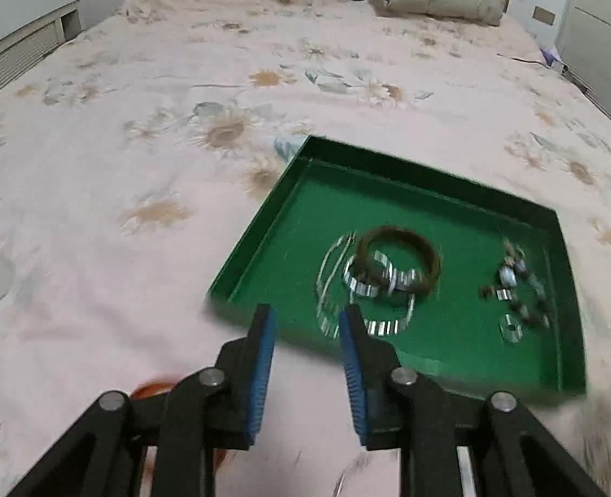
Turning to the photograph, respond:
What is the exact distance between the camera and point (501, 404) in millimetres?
64

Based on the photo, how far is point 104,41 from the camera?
2.304 ft

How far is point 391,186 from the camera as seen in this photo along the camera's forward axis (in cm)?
35.1

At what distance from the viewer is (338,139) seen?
1.331 feet

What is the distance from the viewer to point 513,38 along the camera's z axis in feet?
3.006

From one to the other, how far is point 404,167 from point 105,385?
0.345 m

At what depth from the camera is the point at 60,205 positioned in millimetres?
307

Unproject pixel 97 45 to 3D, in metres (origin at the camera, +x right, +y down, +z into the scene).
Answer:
(-0.595, -0.556, 0.676)

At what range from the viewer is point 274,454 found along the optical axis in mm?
185

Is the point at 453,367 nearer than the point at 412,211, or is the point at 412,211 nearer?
the point at 453,367

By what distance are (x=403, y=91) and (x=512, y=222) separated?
316mm

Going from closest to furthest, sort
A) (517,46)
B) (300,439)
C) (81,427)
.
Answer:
(81,427) < (300,439) < (517,46)

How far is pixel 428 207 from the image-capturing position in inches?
13.19

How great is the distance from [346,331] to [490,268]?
24.5 cm

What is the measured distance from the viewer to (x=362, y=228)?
31.0 cm

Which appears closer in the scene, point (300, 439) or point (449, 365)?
point (300, 439)

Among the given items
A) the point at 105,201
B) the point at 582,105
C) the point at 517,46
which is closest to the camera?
the point at 105,201

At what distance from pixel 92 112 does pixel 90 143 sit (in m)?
0.113

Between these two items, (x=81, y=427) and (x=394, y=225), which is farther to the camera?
(x=394, y=225)

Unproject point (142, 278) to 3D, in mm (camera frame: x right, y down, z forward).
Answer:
(-139, 27, 260)

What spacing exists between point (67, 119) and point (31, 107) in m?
0.163

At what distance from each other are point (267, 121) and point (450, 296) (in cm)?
31.6

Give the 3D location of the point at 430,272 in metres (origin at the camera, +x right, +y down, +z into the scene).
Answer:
(0.106, 0.022, 0.272)
